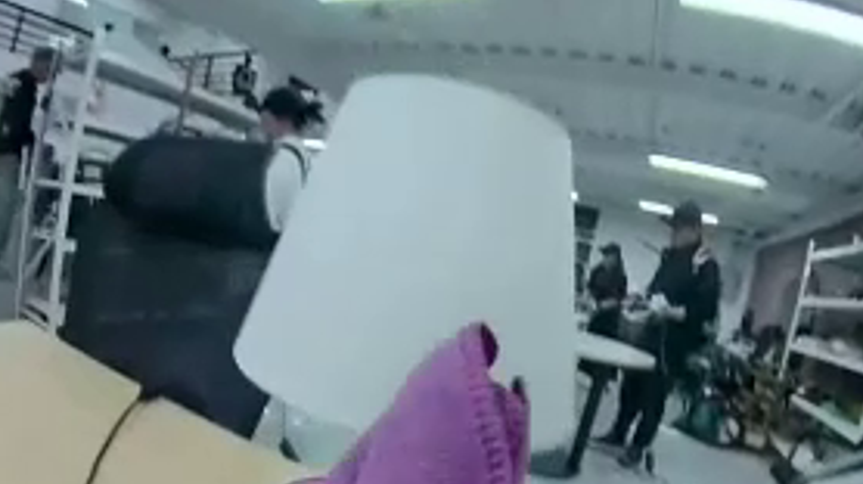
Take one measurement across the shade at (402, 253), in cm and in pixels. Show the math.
Physical size ≈ 14.7 cm
Edges: (281, 241), (572, 270)
Size in pixels = √((572 − 281)² + (270 − 241)²) = 292 px
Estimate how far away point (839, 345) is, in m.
2.916
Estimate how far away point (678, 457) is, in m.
3.065
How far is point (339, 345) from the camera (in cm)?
20.3
